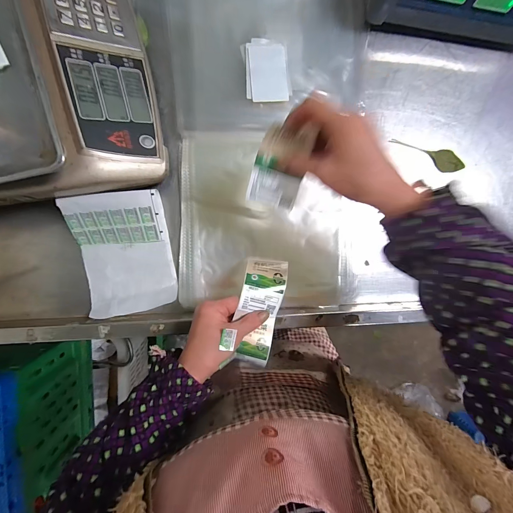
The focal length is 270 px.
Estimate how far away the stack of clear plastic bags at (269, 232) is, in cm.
42.9
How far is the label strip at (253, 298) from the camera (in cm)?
37.4
